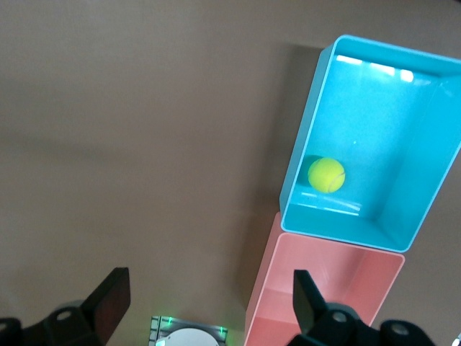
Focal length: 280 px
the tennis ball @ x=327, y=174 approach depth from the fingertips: 34 centimeters
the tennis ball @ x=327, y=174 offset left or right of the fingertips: Right 19 centimeters
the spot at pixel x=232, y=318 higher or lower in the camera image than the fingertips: Lower
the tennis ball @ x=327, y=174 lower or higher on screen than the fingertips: Higher
